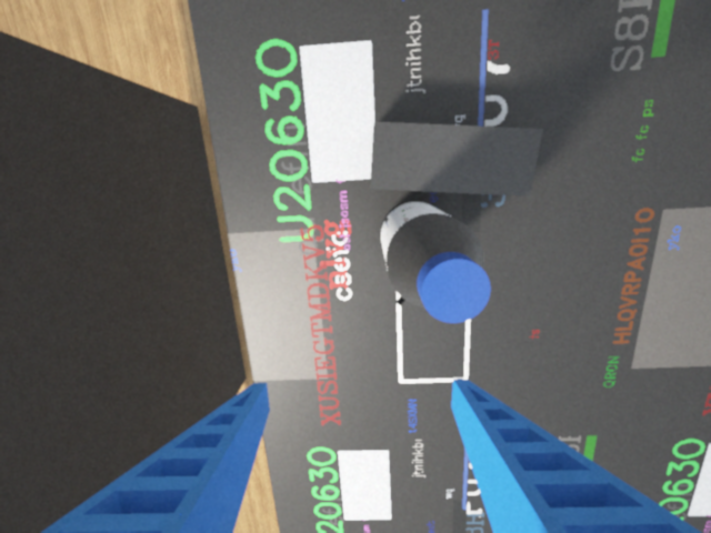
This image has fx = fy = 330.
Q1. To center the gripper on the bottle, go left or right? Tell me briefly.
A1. Right, as far as I can tell.

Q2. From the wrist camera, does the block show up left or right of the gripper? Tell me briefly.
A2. Looks like right.

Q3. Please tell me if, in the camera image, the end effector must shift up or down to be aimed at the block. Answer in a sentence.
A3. Camera frame says up.

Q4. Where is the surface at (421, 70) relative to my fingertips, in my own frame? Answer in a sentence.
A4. It's 4.7 centimetres right, 15.5 centimetres up and 17.5 centimetres forward.

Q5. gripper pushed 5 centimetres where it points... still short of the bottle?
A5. No

